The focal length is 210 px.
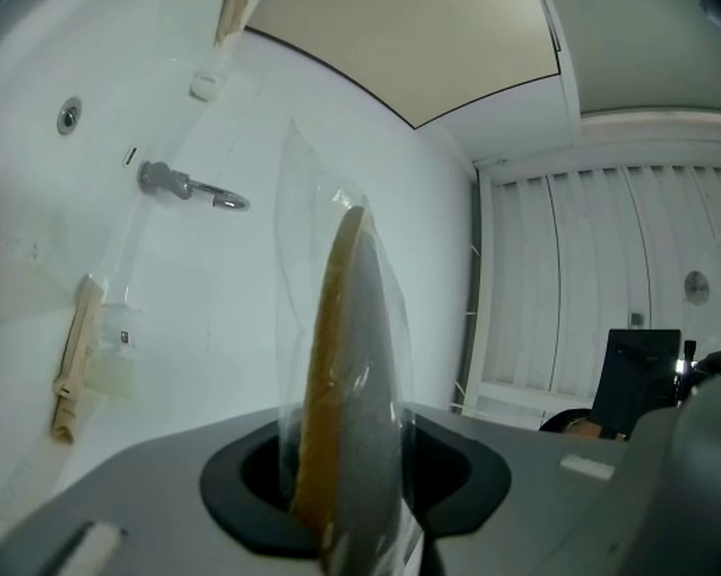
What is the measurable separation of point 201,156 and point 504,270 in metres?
1.970

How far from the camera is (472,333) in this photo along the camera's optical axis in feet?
5.096

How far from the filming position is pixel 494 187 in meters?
1.741

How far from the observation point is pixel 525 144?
131.0 cm

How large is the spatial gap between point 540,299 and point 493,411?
0.912 m

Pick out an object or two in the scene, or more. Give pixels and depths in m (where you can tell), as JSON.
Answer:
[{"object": "slipper", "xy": [352, 366]}, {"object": "plastic bag", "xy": [295, 212], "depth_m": 0.625}]

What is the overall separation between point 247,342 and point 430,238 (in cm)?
107.8

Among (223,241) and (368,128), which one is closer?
(223,241)

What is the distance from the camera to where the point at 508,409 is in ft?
3.976

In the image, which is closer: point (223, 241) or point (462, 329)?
point (223, 241)

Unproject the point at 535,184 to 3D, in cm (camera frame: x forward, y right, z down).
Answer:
(146.6, 154.7, -94.4)

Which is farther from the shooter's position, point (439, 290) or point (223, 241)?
point (439, 290)

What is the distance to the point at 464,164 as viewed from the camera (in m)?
1.627

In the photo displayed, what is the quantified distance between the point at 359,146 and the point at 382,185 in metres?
0.197

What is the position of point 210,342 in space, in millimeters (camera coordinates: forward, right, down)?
(454, -382, 136)

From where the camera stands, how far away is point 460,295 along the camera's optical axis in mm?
1479

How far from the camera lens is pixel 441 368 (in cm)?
130.0

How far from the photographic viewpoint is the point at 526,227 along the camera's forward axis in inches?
58.41
